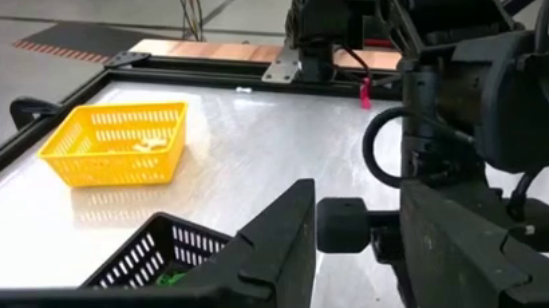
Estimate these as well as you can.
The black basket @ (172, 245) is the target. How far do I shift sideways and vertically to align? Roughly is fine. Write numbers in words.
Left one hundred fifty-three millimetres / down one hundred ninety-seven millimetres.

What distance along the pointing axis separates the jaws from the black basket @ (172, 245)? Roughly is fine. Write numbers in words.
Two hundred fifty-three millimetres.

